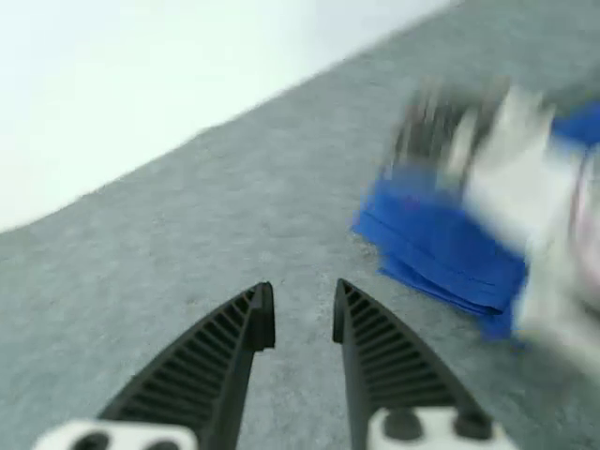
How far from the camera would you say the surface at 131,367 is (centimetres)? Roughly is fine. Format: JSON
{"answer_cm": 41}
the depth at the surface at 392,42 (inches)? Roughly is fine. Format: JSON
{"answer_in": 18}
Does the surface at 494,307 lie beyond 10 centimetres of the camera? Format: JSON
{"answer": true}
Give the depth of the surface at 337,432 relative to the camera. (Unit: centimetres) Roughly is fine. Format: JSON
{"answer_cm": 33}
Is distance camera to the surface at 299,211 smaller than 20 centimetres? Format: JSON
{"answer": false}
